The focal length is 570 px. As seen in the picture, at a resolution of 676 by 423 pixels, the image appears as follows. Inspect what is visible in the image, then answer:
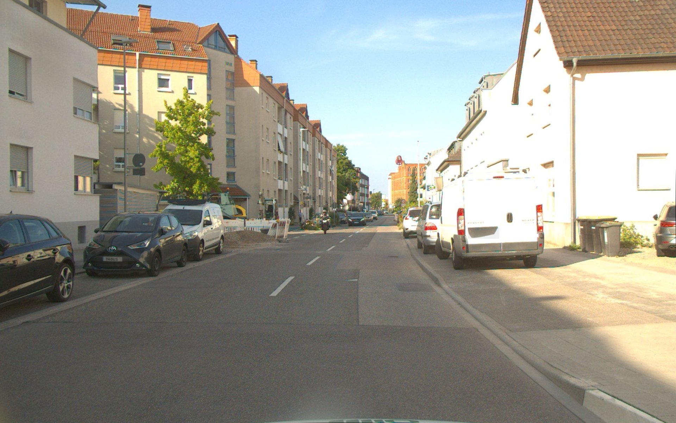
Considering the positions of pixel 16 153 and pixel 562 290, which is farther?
pixel 16 153

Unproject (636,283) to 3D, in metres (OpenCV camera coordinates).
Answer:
(5.51, 1.35, 10.71)

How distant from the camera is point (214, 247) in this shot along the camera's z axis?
19394 mm

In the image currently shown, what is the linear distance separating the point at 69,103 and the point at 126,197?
5.17 m

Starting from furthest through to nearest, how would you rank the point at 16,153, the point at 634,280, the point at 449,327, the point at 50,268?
1. the point at 16,153
2. the point at 634,280
3. the point at 50,268
4. the point at 449,327

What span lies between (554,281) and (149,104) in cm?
3827

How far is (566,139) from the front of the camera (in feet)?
62.8

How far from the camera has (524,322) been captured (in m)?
7.89

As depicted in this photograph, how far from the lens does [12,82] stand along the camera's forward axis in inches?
688

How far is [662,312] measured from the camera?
794cm

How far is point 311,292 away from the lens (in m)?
10.5

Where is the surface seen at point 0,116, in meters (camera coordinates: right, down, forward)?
(-10.04, -2.56, 16.61)

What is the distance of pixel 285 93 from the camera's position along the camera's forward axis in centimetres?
6811

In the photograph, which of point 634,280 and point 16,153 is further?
point 16,153

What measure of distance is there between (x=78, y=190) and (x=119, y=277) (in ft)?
33.3

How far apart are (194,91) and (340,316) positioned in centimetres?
3973

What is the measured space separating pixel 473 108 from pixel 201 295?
123ft

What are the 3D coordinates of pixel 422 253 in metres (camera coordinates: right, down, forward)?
(2.64, 1.47, 19.04)

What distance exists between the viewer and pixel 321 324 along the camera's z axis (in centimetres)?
760

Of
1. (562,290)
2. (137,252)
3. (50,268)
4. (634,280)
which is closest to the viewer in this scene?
(50,268)

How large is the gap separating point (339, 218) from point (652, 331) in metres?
57.2

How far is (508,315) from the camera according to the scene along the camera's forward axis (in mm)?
8383

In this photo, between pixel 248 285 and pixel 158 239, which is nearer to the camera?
pixel 248 285
